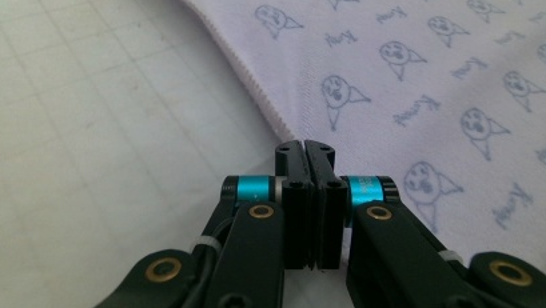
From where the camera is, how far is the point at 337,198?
7.6 centimetres

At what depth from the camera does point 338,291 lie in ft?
0.31

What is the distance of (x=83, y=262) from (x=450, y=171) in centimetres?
13.9

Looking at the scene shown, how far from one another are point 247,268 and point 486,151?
0.448 feet

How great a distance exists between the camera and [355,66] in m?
0.16

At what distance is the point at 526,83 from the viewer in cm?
17.9

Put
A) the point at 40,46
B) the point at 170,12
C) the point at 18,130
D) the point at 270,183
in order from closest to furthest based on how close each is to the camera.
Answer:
the point at 270,183
the point at 18,130
the point at 40,46
the point at 170,12

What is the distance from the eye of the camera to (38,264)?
0.09 m

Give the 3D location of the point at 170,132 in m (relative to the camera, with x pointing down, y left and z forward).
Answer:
(-0.009, 0.042, 0.117)

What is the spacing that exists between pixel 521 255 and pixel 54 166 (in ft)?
0.55

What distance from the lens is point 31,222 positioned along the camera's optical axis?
0.09 meters

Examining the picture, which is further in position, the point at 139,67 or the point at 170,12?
the point at 170,12

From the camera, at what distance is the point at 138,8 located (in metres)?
0.15

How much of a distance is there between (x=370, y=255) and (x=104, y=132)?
104 millimetres

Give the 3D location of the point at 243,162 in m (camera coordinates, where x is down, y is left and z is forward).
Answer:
(0.003, 0.012, 0.117)

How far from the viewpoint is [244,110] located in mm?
128

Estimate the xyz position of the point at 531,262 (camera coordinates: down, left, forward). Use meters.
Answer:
(0.037, -0.089, 0.099)

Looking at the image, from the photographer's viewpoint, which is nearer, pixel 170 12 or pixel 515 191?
pixel 515 191

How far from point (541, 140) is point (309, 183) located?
0.500ft

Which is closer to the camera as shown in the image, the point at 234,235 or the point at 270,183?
the point at 234,235

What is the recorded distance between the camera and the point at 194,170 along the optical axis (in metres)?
0.11

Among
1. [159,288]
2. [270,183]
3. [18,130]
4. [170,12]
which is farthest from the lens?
[170,12]

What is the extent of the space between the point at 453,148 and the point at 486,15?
15.4 cm
